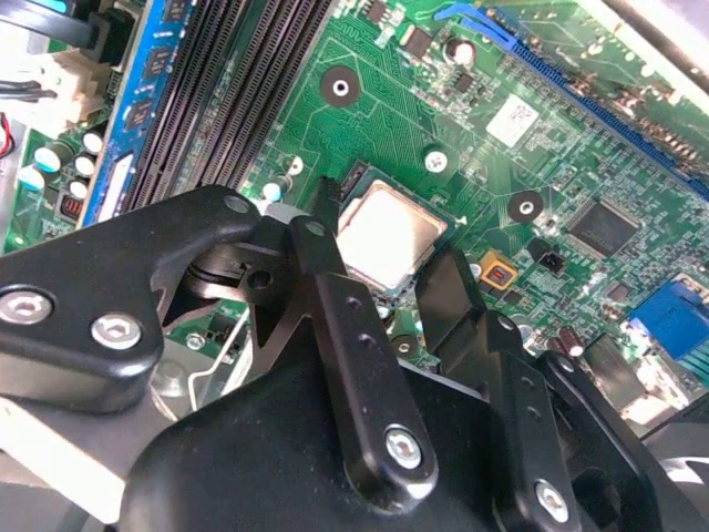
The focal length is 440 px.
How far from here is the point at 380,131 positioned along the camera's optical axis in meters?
0.140

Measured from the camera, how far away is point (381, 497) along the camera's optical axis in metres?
0.060

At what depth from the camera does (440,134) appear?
0.460 ft

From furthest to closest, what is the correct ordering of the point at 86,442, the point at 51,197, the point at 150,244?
the point at 51,197 > the point at 150,244 > the point at 86,442

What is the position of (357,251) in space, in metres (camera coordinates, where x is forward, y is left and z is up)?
(0.158, -0.001, 0.004)

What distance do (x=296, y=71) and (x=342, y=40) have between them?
0.016m

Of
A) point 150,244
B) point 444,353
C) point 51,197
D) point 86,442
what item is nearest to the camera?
point 86,442

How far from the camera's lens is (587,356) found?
182 millimetres

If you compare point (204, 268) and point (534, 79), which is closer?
point (204, 268)

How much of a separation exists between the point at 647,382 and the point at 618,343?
0.022 meters

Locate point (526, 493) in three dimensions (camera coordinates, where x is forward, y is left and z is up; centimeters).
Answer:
(6.8, -2.7, -3.6)

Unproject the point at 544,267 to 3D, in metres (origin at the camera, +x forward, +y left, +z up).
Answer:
(0.154, -0.067, -0.002)

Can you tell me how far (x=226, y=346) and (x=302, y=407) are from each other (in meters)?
0.108

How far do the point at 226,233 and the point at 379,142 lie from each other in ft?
0.216

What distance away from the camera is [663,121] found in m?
0.089

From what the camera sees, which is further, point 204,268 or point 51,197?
point 51,197

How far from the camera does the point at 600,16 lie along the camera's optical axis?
61 millimetres

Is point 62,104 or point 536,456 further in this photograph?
point 62,104

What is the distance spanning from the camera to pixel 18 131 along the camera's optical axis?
147mm

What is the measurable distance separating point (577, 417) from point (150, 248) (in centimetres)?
10.7

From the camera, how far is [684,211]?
0.152m

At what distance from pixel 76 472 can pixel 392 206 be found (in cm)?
11.1

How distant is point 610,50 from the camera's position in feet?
0.228
